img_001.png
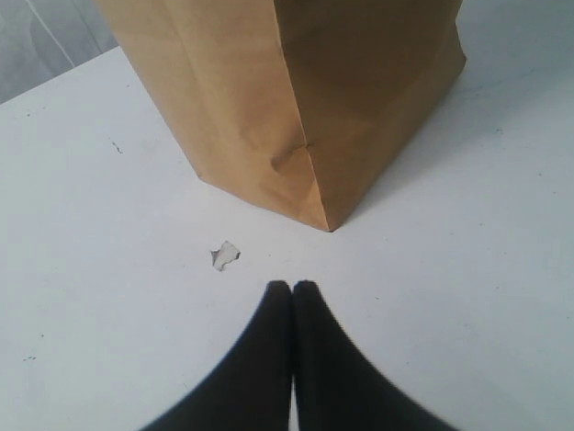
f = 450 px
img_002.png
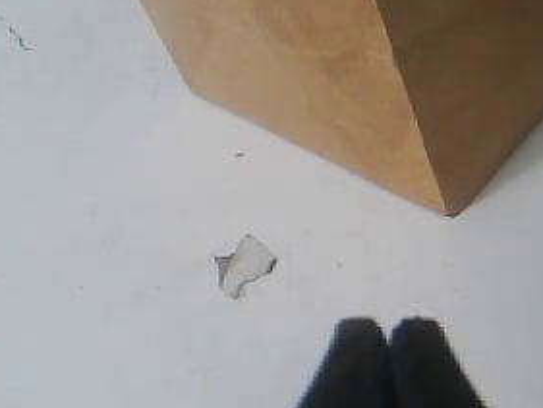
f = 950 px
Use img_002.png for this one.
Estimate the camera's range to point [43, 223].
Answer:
378 mm.
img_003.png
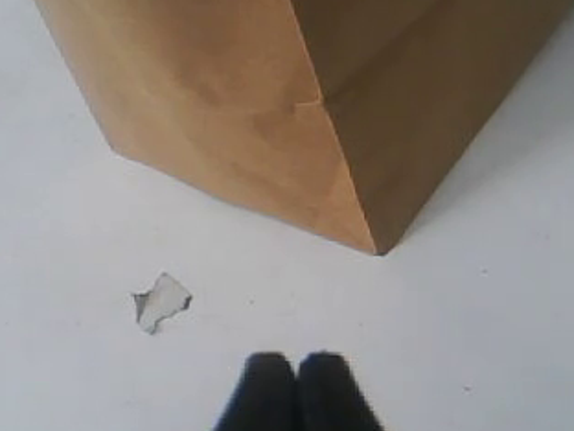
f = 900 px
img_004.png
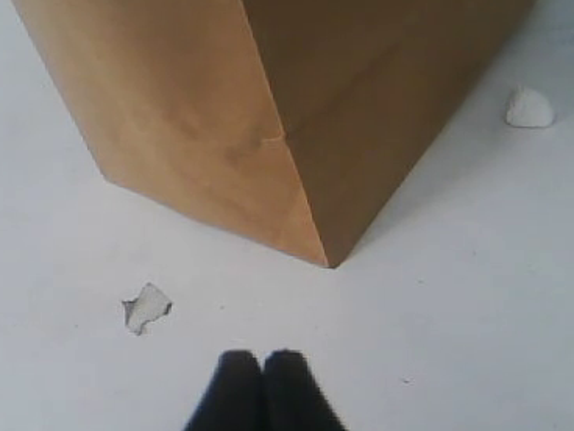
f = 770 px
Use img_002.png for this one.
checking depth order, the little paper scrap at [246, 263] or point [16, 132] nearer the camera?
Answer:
The little paper scrap at [246, 263].
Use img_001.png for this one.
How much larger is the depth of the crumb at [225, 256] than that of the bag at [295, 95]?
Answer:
97 mm.
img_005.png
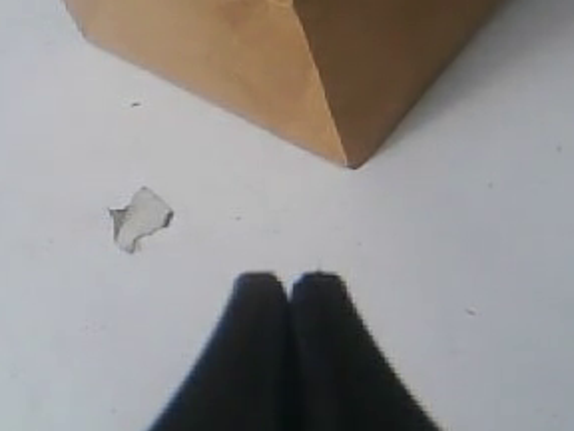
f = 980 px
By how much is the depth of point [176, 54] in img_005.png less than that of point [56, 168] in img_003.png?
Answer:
54 mm.
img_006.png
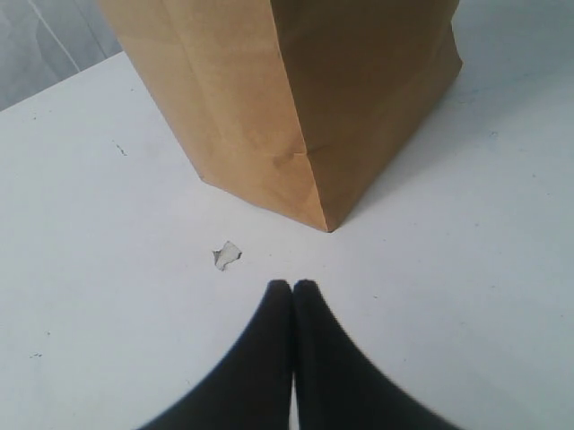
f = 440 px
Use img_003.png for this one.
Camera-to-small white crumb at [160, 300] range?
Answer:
323 mm.
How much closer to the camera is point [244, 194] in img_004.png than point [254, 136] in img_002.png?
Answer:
74 mm.
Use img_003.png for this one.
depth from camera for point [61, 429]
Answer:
296 mm.
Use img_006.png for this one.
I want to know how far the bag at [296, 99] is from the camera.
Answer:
229 mm.
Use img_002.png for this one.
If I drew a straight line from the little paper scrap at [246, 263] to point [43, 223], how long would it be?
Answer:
93 mm.
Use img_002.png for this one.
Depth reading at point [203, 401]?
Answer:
295 mm.
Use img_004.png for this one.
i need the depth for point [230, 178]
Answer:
298 mm.
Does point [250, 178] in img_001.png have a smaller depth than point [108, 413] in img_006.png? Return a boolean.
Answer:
False
